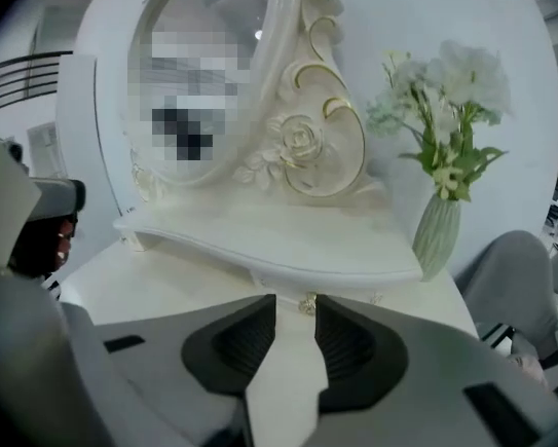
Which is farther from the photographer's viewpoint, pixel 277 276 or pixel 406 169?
pixel 406 169

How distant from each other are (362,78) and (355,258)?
0.225 meters

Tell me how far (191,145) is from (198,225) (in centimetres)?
16.0

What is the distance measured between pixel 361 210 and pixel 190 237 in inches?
9.66

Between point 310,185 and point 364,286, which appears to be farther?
point 310,185

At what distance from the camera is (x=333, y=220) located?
192 mm

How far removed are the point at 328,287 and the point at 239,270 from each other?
186mm

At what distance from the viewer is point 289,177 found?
8.76 inches

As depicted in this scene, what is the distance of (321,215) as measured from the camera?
0.209 meters

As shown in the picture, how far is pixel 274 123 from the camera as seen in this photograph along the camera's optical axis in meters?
0.194

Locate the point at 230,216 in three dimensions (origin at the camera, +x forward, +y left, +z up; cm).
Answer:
(25.4, 8.0, 1.2)

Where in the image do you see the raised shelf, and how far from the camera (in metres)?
(272, 240), 0.175 metres

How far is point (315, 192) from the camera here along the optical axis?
0.219 meters

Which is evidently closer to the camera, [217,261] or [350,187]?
[350,187]

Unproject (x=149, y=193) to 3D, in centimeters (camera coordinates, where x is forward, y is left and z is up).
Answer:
(41.8, 41.3, 8.9)

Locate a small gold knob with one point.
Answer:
(308, 303)

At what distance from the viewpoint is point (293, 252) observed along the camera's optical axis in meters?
0.151

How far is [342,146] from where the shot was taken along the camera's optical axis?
175mm

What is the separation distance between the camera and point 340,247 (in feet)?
0.475
